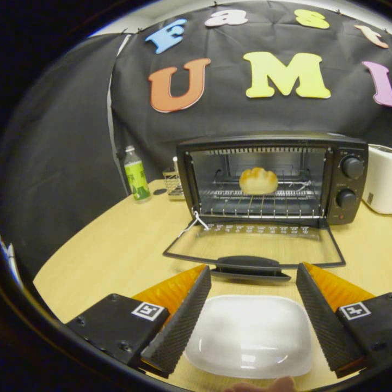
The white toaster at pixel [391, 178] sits 19cm from the camera.
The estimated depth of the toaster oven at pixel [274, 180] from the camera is 30cm.
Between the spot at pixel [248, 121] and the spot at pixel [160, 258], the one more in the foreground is the spot at pixel [160, 258].
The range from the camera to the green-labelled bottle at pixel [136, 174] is 53cm.
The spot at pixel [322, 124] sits 48cm from the camera.
